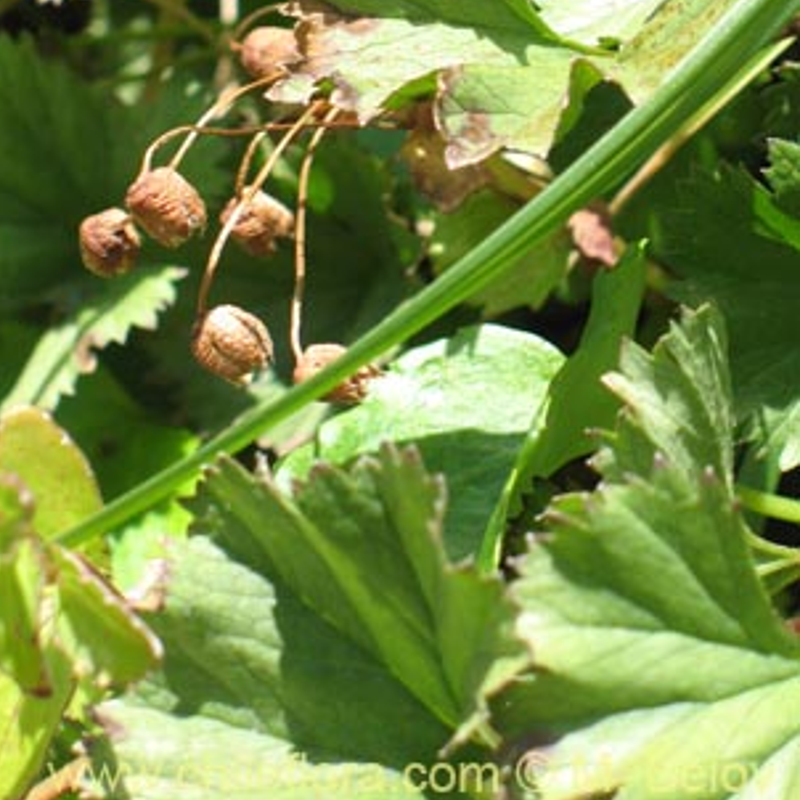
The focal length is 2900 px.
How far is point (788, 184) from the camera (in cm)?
19.5
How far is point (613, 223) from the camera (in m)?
0.217
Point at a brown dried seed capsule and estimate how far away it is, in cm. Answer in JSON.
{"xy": [348, 385], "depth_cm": 20.1}
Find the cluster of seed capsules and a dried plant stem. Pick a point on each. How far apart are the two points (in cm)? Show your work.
Cluster of seed capsules: pixel (239, 223), depth ≈ 21.5 cm
Dried plant stem: pixel (303, 239), depth ≈ 22.5 cm
Gap across the image ≈ 0.5 cm
Depth gap = 22.5 − 21.5 = 1.0 cm
Distance = √(gap across the image² + depth gap²) = √(0.5² + 1.0²) = 1.1 cm
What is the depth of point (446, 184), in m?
0.209
